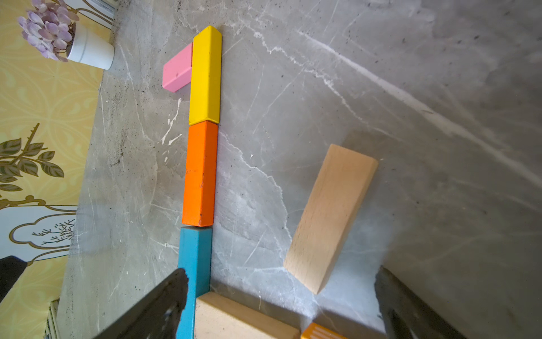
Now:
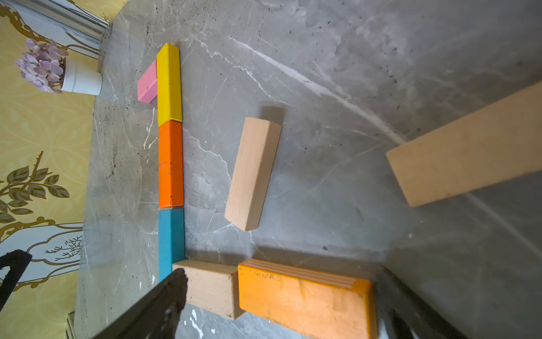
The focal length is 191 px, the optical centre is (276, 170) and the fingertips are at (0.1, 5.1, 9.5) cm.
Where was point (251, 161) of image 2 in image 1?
[335, 206]
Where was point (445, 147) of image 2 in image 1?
out of view
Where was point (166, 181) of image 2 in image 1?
[195, 195]
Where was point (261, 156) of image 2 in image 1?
[355, 202]
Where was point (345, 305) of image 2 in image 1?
out of view
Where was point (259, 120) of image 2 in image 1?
[353, 153]
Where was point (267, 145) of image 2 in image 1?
[363, 190]
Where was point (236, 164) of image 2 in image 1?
[309, 202]
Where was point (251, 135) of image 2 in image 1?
[340, 171]
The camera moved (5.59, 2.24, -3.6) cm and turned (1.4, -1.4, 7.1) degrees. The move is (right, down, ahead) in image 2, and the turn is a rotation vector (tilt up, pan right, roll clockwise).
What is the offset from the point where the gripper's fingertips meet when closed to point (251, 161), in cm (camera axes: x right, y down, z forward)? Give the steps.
Same point in image 1: (335, 206)
Lens distortion: small
Without the rotation = (335, 206) rotated by (-1.4, 1.4, -7.1) degrees = (345, 203)
Shift in x = 345 − 251 = 94 px
Pixels from centre = 345 − 276 = 69 px
Depth = (focal length × move right − pixels from centre × move ahead) / shift = (191 × 5.59 − 69 × (-3.6)) / 94 = (1067.69 − (-248.4)) / 94 = 1316.09 / 94 = 14.0 cm
Right of the camera = (x − centre x) × depth / focal length = (251 − 276) × 14.0 / 191 = -1.8 cm
Down from the camera = (y − centre y) × depth / focal length = (161 − 170) × 14.0 / 191 = -0.7 cm
From the fingertips = (right, down, depth) − fingertips = (-1.8, -0.7, 14.0) − (0.1, 5.1, 9.5) = (-1.9, -5.8, 4.5) cm
Between the fingers? no
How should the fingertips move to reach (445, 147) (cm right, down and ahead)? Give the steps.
Same point in image 1: out of view, so can't triangulate
Depth ≈ 7.8 cm
Right of the camera = (x − centre x) × depth / focal length = (445 − 276) × 7.8 / 191 = 6.9 cm
Down from the camera = (y − centre y) × depth / focal length = (147 − 170) × 7.8 / 191 = -0.9 cm
From the fingertips = (right, down, depth) − fingertips = (6.9, -0.9, 7.8) − (0.1, 5.1, 9.5) = (6.8, -6.0, -1.7) cm
Between the fingers? no
